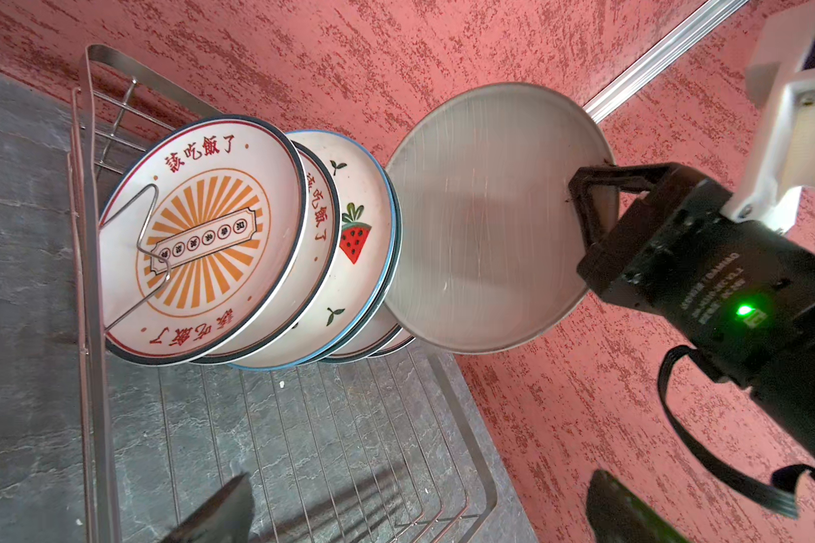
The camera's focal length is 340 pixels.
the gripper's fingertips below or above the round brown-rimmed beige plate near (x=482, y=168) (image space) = below
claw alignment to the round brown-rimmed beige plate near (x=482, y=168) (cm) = 5.3 to the right, 5.1 up
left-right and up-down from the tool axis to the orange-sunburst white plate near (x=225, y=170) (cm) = 15.1 to the left, 5.3 up
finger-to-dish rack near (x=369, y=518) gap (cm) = 30.7
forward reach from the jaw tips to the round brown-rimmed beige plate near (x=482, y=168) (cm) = 24.0
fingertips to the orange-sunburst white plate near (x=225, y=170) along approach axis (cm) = 21.4
